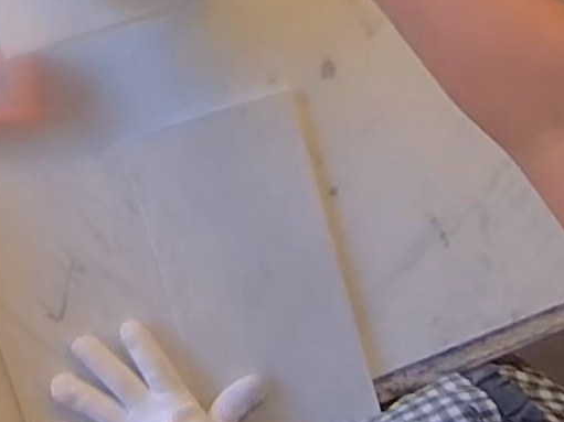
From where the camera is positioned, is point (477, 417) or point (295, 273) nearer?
point (477, 417)

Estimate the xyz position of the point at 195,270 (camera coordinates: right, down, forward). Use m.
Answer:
(-0.075, 0.052, 0.612)

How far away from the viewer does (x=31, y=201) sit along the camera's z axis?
1.911 ft

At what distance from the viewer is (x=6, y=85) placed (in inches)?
21.97

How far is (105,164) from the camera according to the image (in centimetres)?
59.0

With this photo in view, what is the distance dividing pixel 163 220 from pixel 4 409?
220mm

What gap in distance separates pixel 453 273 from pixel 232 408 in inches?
9.22

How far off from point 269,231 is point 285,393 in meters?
0.144

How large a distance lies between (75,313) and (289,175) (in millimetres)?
220

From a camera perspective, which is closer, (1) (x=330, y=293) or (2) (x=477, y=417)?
(2) (x=477, y=417)

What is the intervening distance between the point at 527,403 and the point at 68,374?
0.376 meters

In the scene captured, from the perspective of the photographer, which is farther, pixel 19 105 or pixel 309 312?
pixel 309 312

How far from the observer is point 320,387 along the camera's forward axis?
630 mm

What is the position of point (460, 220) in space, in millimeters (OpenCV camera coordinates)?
(162, 9, 660)

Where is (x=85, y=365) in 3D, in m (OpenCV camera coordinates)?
(-0.168, 0.133, 0.594)

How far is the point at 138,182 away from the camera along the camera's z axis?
1.956ft

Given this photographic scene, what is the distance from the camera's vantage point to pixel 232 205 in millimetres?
611

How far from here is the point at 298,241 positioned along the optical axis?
24.35 inches

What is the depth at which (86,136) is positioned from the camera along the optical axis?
22.93 inches

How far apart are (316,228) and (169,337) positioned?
15.9 centimetres

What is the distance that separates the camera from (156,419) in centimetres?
59.6
